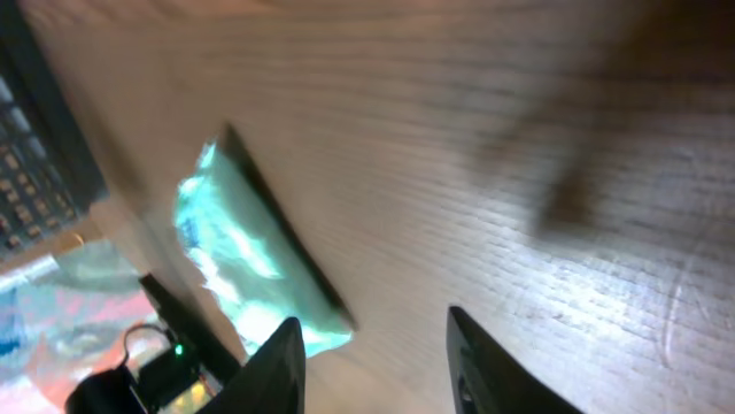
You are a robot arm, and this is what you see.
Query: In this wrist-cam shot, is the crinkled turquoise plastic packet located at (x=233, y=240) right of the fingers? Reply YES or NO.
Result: NO
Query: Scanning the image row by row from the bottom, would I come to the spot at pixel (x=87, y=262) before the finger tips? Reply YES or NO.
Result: NO
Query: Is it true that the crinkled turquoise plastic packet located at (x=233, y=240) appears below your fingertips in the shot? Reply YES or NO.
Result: NO
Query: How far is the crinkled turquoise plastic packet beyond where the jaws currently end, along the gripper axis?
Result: 9.4 centimeters
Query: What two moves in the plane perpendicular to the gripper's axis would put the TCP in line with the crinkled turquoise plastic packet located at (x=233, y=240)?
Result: 6.7 centimeters left; 2.5 centimeters down
